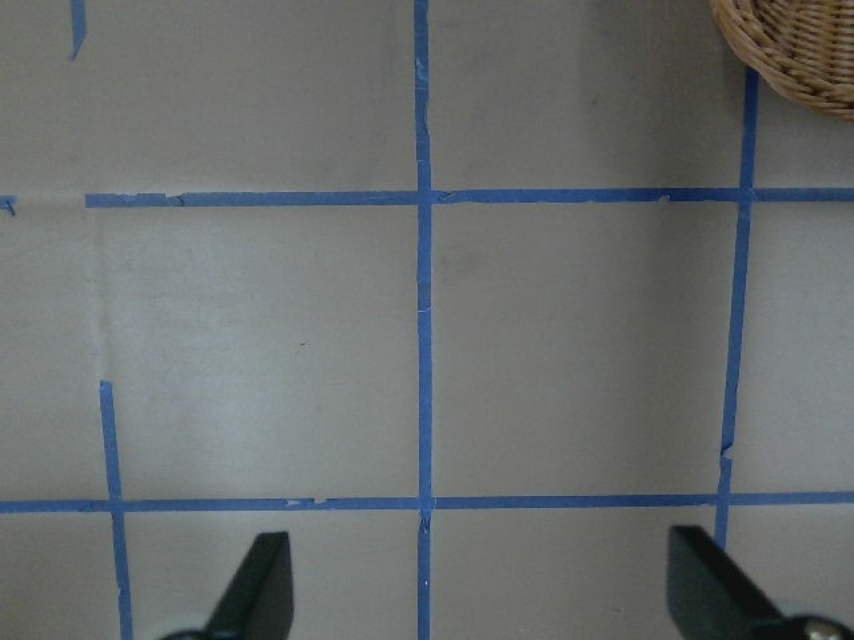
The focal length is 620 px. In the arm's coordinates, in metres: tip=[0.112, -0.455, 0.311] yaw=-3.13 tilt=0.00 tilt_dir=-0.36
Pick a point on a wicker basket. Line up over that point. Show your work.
Wicker basket: pixel (795, 40)
Where the gripper would land: (449, 358)
Error right in the image ≈ 0.246 m
Error up in the image ≈ 0.225 m
Image right, in the arm's axes = (cos(yaw), sin(yaw)) = (cos(-3.13), sin(-3.13)) = (-1.000, -0.012)
Image up, in the arm's axes = (-sin(yaw), cos(yaw)) = (0.012, -1.000)
Move = error right × image right + error up × image up = 0.246 × (-1.000, -0.012) + 0.225 × (0.012, -1.000) = (-0.243, -0.228) m
Goal = tip + move = (0.112, -0.455) + (-0.243, -0.228) = (-0.131, -0.683) m
Distance to move = √((-0.243)² + (-0.228)²) = 0.333 m
Already lined up (within 0.02 m)? 0.333 ≥ 0.02, so no
